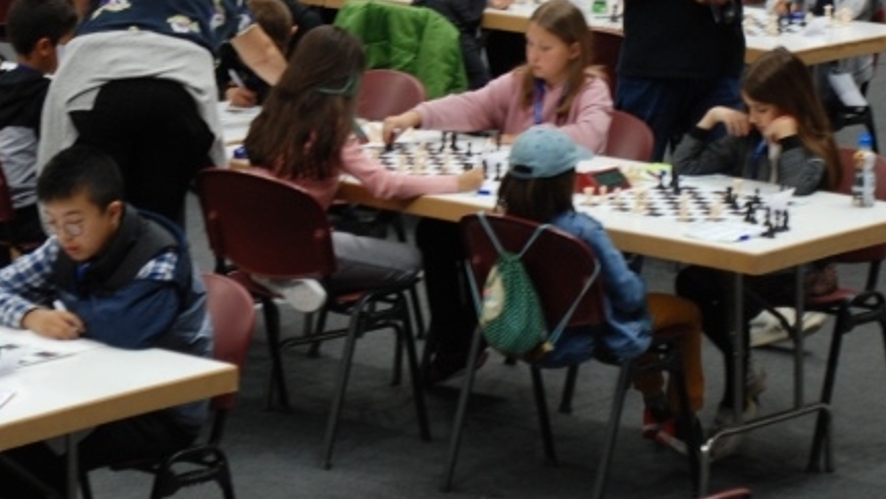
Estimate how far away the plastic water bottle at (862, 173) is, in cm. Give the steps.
Edges: (867, 134), (862, 206)
Physical span ≈ 20.5 cm
Span in pixels = √((867 − 862)² + (206 − 134)²) = 72 px
Focal length ≈ 2790 px
Depth = focal length × physical span ÷ span in pixels = 2790 × 20.5 ÷ 72 = 794.4 cm
